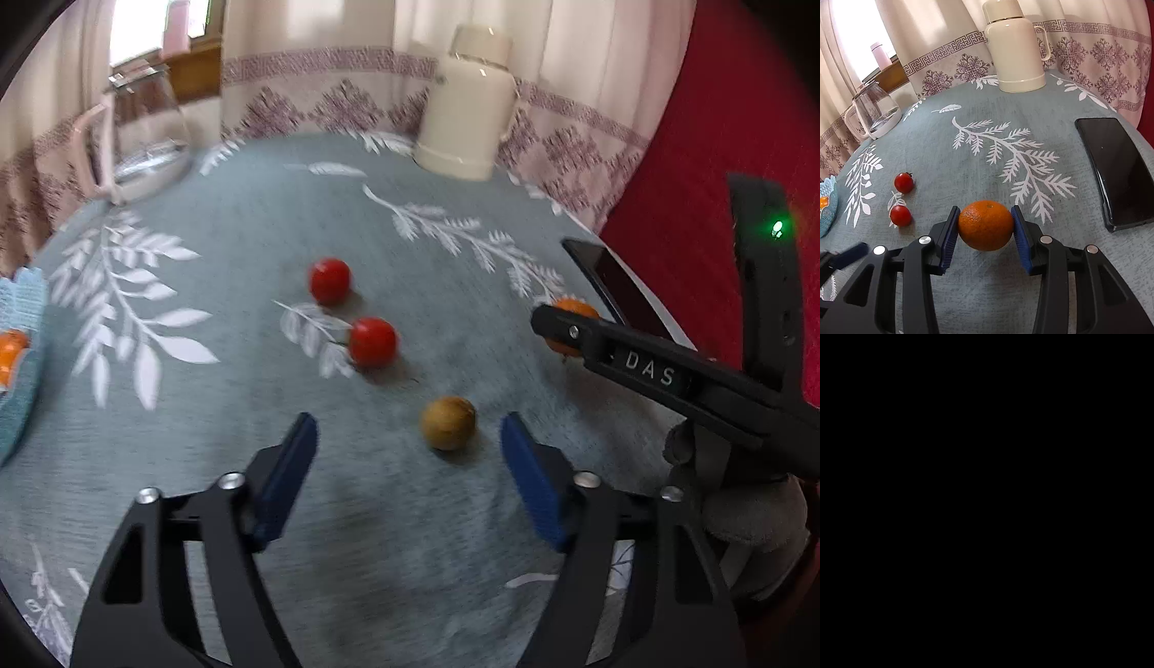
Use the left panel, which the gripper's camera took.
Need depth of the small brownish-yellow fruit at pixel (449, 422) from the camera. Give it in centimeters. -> roughly 13.6 cm
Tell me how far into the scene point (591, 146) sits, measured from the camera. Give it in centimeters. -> roughly 66.8 cm
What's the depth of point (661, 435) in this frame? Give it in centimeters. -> roughly 16.4 cm
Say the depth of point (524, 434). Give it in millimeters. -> roughly 98 mm
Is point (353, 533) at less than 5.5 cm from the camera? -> no
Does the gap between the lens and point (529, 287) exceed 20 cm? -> yes
